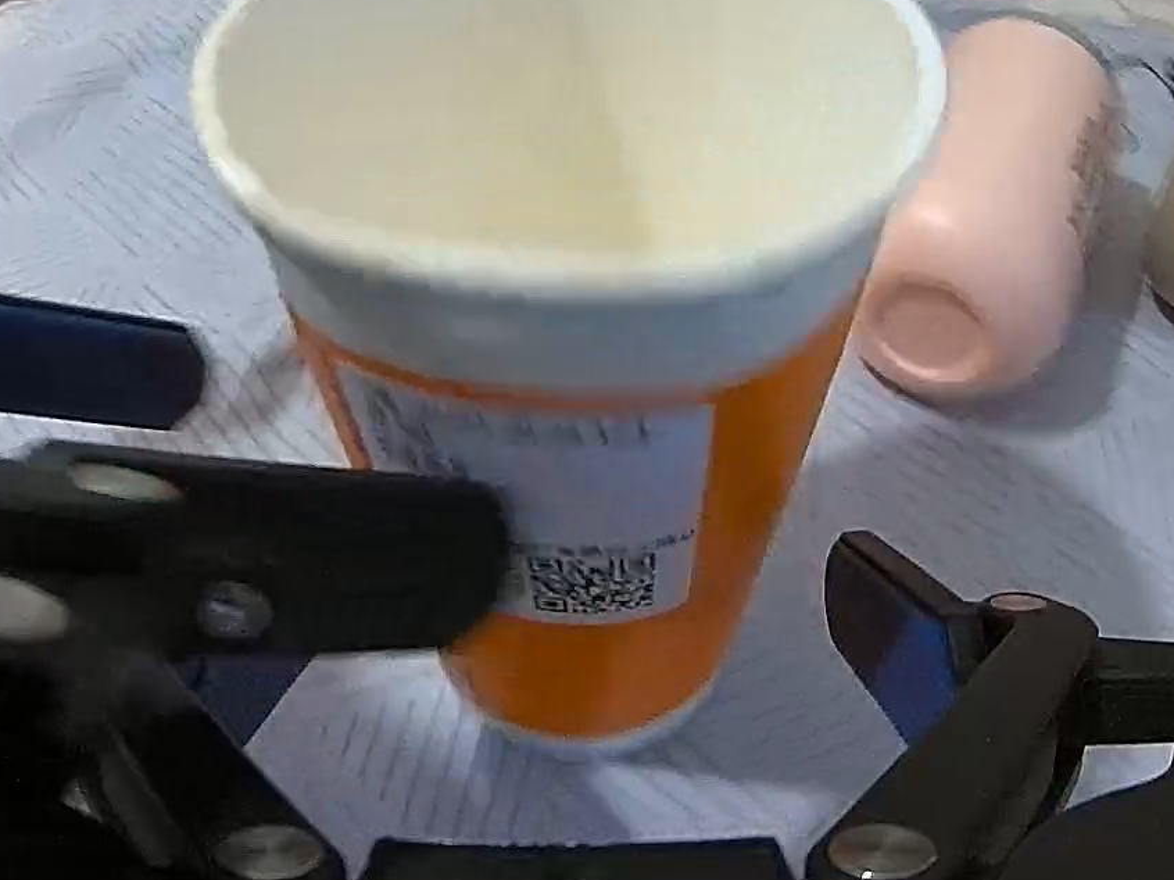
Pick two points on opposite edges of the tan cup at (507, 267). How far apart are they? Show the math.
True size ≈ 6.7 cm
Edges: (206, 146), (823, 394)
Size in pixels = √((823 − 206)² + (394 − 146)²) = 665 px
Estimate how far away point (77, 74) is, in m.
0.353
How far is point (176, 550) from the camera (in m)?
0.077
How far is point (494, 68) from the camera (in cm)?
13.0
